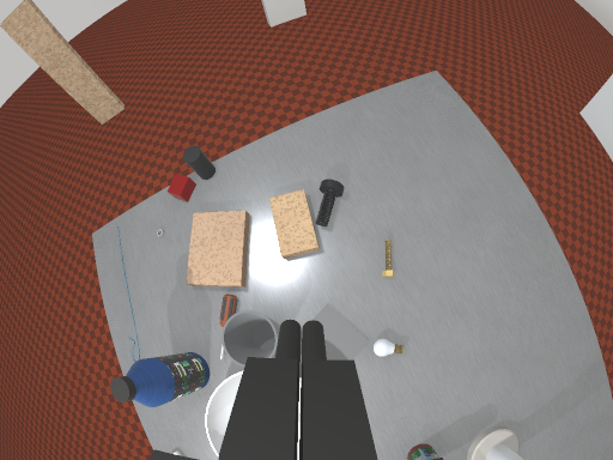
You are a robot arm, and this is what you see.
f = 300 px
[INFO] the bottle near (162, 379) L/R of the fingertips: Left.
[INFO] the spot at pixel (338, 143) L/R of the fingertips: Right.
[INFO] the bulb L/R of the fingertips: Right.
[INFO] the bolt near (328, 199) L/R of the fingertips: Right.
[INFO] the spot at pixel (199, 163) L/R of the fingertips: Left.
